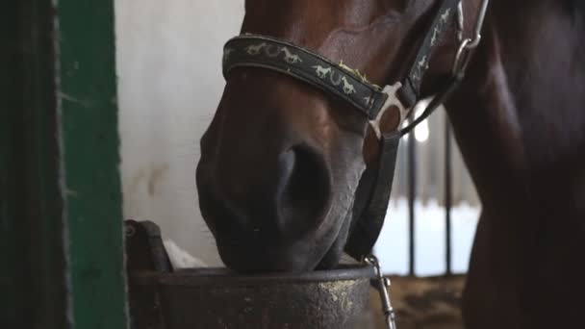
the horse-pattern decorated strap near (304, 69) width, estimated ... 2.5 centimeters
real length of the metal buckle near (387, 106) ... 5.7 centimeters
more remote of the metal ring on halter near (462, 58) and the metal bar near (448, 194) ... The metal bar
